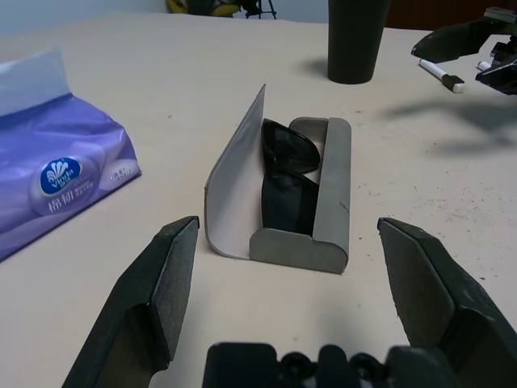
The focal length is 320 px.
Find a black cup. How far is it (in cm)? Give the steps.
Pixel: (355, 41)
Endpoints: (328, 41), (380, 42)
Span in the image = sqrt((380 - 328)^2 + (42 - 41)^2) = 52 px
Physical span ≈ 6.2 cm
Distance = focal length * physical span / span in the image = 320 * 6.2 / 52 = 38.2 cm
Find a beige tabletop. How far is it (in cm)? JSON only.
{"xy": [161, 89], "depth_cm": 43.1}
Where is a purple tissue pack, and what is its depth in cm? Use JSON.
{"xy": [56, 173], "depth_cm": 20.6}
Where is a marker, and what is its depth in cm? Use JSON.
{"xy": [443, 75], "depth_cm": 40.2}
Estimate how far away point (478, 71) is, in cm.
42.4
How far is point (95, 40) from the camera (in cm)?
68.9
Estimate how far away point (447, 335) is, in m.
0.075
